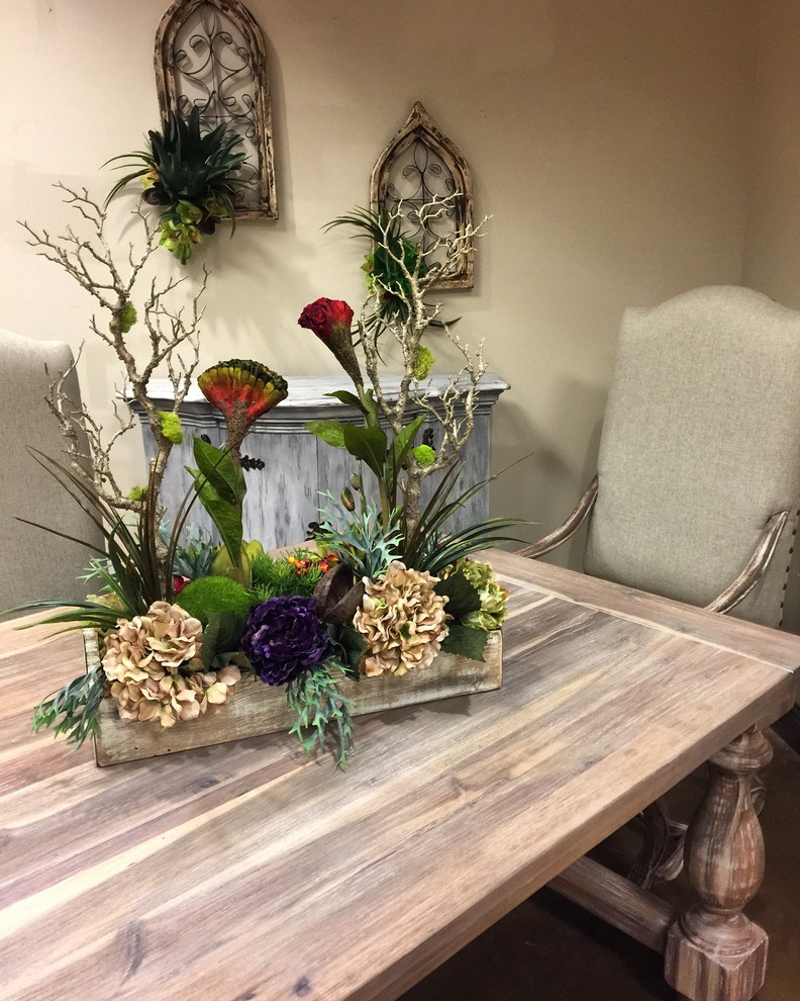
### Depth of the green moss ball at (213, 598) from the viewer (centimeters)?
In this image, the depth of the green moss ball at (213, 598) is roughly 173.4 cm.

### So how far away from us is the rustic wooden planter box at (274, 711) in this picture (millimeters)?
The estimated depth of the rustic wooden planter box at (274, 711) from the camera is 1736 mm.

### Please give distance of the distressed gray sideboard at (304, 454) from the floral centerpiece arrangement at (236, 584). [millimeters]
Taking depth into account, the distressed gray sideboard at (304, 454) and the floral centerpiece arrangement at (236, 584) are 1320 mm apart.

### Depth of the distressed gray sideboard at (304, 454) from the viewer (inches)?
The distance from the camera to the distressed gray sideboard at (304, 454) is 121.0 in.

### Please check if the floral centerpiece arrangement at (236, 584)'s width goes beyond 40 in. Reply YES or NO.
NO

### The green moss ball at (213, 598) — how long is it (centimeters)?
Measured along its longest side, the green moss ball at (213, 598) is about 10.1 cm.

